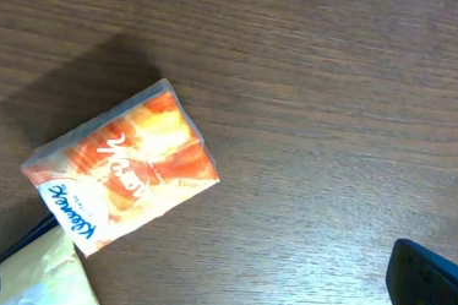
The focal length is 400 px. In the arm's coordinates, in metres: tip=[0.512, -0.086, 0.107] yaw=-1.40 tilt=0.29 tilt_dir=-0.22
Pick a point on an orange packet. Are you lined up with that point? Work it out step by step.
Orange packet: pixel (127, 165)
Where the gripper would land: (172, 164)
Error right in the image ≈ -0.019 m
Error up in the image ≈ 0.000 m
Image right, in the arm's axes = (cos(yaw), sin(yaw)) = (cos(-1.40), sin(-1.40)) = (0.170, -0.985)
Image up, in the arm's axes = (-sin(yaw), cos(yaw)) = (0.985, 0.170)
Move = error right * image right + error up * image up = -0.019 * (0.170, -0.985) + 0.000 * (0.985, 0.170) = (-0.003, 0.019) m
Target = tip + move = (0.512, -0.086) + (-0.003, 0.019) = (0.509, -0.067) m
Distance to move = sqrt((-0.003)^2 + 0.019^2) = 0.019 m
Lined up (within 0.02 m)? 0.019 < 0.02, so yes
